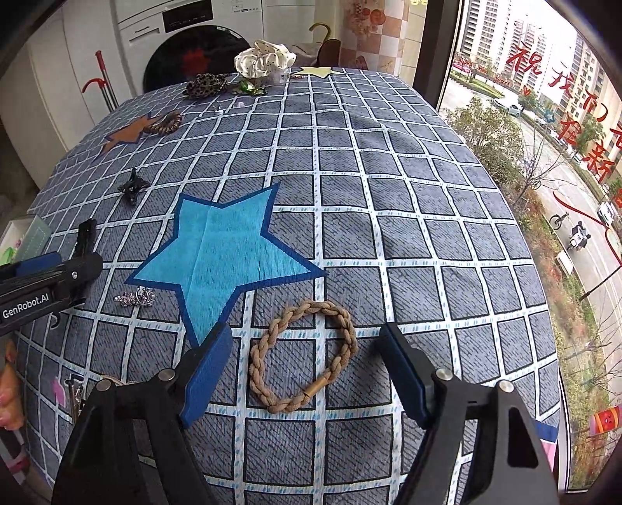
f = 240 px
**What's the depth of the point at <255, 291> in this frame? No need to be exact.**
13 centimeters.

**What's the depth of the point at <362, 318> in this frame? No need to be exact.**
12 centimeters.

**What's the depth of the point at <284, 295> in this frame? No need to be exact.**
13 centimeters.

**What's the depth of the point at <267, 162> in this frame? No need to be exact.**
20 centimeters.

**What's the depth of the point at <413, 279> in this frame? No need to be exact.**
14 centimeters.

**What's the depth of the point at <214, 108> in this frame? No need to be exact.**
28 centimeters.

